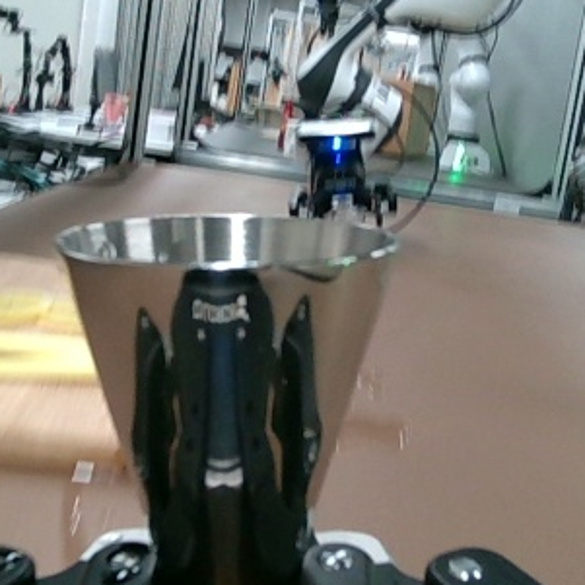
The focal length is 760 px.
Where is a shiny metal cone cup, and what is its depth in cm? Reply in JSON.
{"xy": [216, 298], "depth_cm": 9.5}
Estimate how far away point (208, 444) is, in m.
0.098
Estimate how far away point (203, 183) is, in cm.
148.8
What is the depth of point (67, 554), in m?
0.296
